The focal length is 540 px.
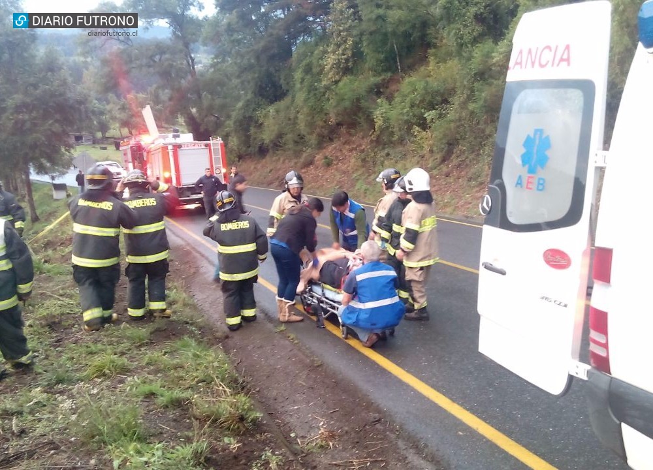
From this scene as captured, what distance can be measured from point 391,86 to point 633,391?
2191cm

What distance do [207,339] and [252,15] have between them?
31096 millimetres

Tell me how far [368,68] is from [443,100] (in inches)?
240

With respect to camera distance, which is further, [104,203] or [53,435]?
[104,203]

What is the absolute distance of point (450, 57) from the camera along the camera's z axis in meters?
20.3

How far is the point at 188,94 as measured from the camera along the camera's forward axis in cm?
3906

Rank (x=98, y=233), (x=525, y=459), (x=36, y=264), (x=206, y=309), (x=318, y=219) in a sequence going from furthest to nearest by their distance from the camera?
(x=318, y=219), (x=36, y=264), (x=206, y=309), (x=98, y=233), (x=525, y=459)

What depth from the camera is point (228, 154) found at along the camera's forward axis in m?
37.0

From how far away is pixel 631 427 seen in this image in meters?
2.48

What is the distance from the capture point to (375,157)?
859 inches

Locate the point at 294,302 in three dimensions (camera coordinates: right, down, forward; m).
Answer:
(-0.40, 0.85, 6.84)

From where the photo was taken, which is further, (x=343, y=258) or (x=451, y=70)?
(x=451, y=70)

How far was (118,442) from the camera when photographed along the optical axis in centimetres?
349

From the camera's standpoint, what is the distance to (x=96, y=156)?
53.4 m

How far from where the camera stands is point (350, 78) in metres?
24.2

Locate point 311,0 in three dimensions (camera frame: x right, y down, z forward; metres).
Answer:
(-0.82, -13.03, 30.17)

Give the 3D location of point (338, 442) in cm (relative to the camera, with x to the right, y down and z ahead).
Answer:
(9, 150, 392)

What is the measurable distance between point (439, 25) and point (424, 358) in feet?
56.4

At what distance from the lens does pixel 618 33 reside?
998cm

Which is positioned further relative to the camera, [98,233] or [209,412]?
[98,233]

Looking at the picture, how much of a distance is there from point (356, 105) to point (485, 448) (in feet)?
69.8

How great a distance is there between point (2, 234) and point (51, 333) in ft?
5.42

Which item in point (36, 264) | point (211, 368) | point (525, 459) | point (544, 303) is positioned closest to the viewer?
point (544, 303)
